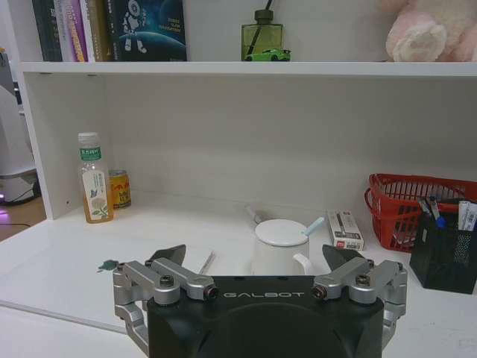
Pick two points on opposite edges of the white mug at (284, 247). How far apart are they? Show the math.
Physical size ≈ 8.0 cm
Edges: (255, 247), (308, 247)
Apparent size = 308 − 255 = 53 px
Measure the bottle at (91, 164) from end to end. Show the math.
Physical size ≈ 20.2 cm
Edges: (87, 132), (100, 222)
Apparent size = √((100 − 87)² + (222 − 132)²) = 91 px
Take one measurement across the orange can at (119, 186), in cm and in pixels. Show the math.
Physical size ≈ 9.7 cm
Edges: (117, 170), (123, 207)
Apparent size = √((123 − 117)² + (207 − 170)²) = 37 px
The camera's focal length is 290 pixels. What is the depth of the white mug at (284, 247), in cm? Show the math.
Depth = focal length × physical size ÷ apparent size = 290 × 8.0 ÷ 53 = 43.8 cm
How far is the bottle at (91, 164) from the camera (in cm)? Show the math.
Depth = focal length × physical size ÷ apparent size = 290 × 20.2 ÷ 91 = 64.4 cm
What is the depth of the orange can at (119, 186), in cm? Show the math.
Depth = focal length × physical size ÷ apparent size = 290 × 9.7 ÷ 37 = 76.0 cm
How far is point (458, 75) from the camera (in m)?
0.405
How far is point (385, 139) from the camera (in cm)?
66.9
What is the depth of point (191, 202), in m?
0.795
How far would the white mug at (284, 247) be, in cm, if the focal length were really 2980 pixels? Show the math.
Depth = focal length × physical size ÷ apparent size = 2980 × 8.0 ÷ 53 = 449.8 cm
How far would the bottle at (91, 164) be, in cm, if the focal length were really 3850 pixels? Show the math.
Depth = focal length × physical size ÷ apparent size = 3850 × 20.2 ÷ 91 = 854.6 cm
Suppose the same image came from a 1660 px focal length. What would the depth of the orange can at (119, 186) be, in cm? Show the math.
Depth = focal length × physical size ÷ apparent size = 1660 × 9.7 ÷ 37 = 435.2 cm
